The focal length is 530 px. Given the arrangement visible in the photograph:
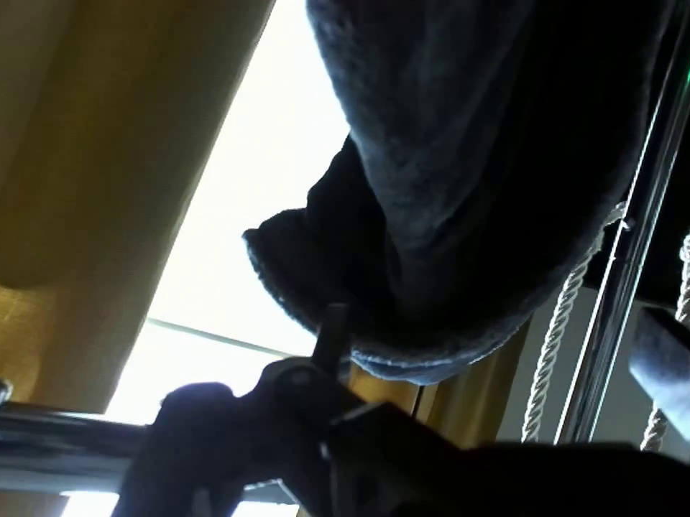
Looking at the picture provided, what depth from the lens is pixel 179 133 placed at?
0.723 metres

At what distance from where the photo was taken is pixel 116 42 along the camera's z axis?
2.245ft

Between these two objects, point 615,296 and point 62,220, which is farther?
point 62,220

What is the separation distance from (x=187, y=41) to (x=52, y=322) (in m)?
0.398

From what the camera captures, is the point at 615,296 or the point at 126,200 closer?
the point at 615,296

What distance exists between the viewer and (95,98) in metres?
0.679

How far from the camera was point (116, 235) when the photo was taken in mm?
700

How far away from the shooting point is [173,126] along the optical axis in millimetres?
720

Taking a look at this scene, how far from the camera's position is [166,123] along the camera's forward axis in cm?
71.6

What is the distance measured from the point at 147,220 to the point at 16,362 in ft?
0.733

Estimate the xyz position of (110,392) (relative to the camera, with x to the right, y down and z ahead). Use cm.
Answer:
(-30.1, 17.3, 70.8)

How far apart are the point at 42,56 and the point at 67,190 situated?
0.155m

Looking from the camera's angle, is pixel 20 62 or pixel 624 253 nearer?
pixel 624 253

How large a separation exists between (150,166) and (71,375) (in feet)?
0.925

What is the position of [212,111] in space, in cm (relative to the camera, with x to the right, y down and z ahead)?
(-17.9, -20.1, 73.9)

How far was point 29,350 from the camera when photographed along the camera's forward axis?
0.668 metres

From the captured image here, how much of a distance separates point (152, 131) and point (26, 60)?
0.148 metres

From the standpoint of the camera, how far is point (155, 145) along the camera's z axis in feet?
2.338

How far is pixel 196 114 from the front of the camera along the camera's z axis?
0.730 meters

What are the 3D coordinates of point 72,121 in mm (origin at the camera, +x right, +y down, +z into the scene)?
(-327, -166, 670)

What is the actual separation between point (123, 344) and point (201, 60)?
0.390m
